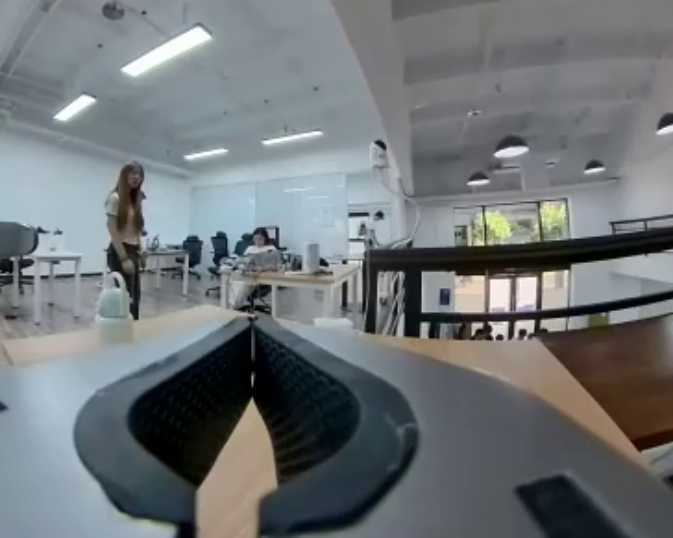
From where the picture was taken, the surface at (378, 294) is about 108.9 centimeters away.
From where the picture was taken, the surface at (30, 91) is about 228.5 centimeters away.
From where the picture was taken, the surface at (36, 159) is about 304.0 centimeters away.
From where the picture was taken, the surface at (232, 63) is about 319.8 centimeters away.
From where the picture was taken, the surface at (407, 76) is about 393.2 centimeters away.
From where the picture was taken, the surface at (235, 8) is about 211.0 centimeters away.
